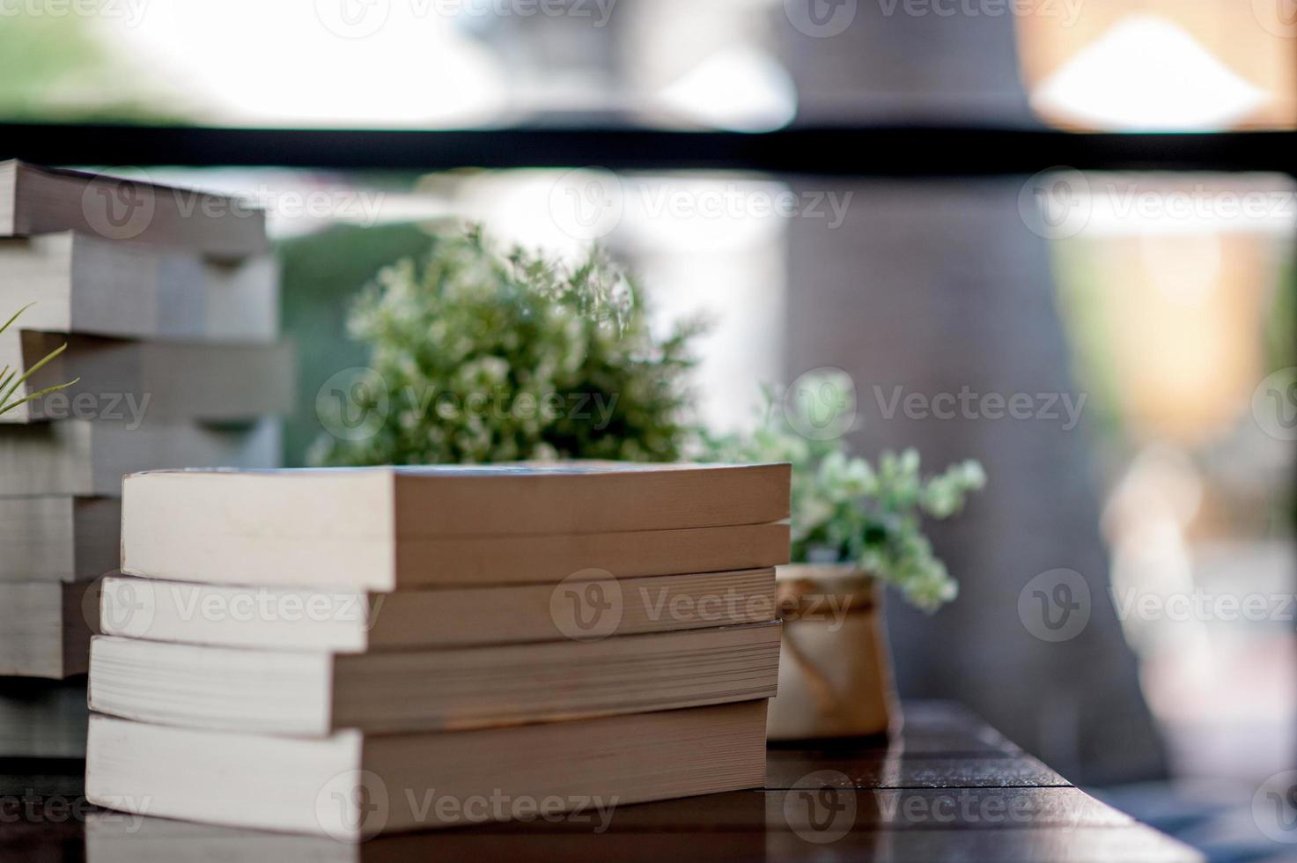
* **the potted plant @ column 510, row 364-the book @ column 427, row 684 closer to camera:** the book
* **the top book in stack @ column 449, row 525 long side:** 213 mm
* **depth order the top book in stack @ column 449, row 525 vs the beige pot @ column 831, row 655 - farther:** the beige pot
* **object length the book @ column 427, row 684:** 218 mm
